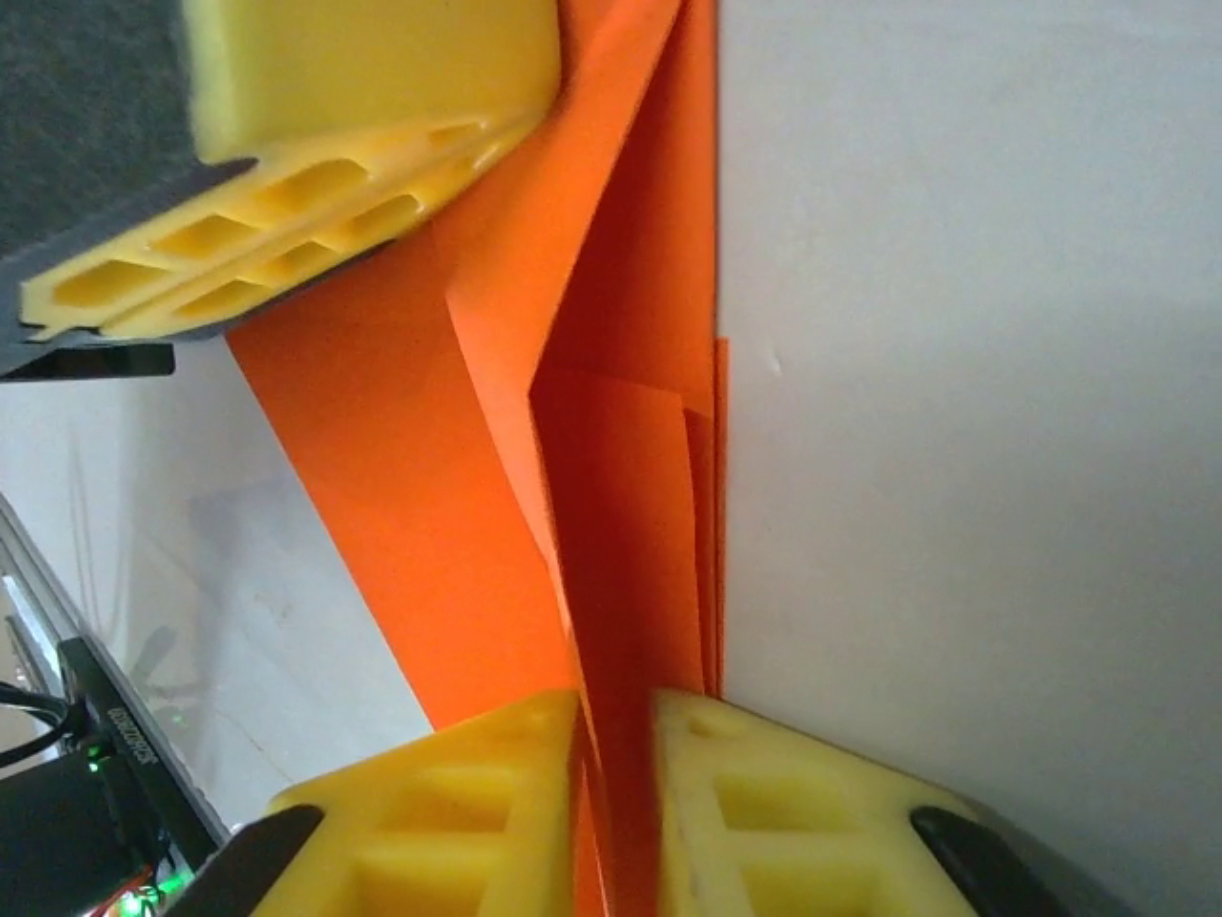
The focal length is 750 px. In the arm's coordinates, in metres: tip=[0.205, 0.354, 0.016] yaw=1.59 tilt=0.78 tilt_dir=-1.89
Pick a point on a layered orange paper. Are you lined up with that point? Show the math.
Layered orange paper: pixel (493, 400)
Where the gripper would land if lowered straight down: (618, 726)
Offset right in the image ≈ -0.024 m
Offset up in the image ≈ 0.038 m
Image right, in the arm's axes = (cos(yaw), sin(yaw)) = (cos(1.59), sin(1.59)) = (-0.019, 1.000)
Image up, in the arm's axes = (-sin(yaw), cos(yaw)) = (-1.000, -0.019)
Move = offset right × image right + offset up × image up = -0.024 × (-0.019, 1.000) + 0.038 × (-1.000, -0.019) = (-0.038, -0.025) m
New position = tip + move = (0.205, 0.354) + (-0.038, -0.025) = (0.167, 0.329) m
Distance to move = √((-0.038)² + (-0.025)²) = 0.045 m
Lined up (within 0.02 m)? 0.045 ≥ 0.02, so no
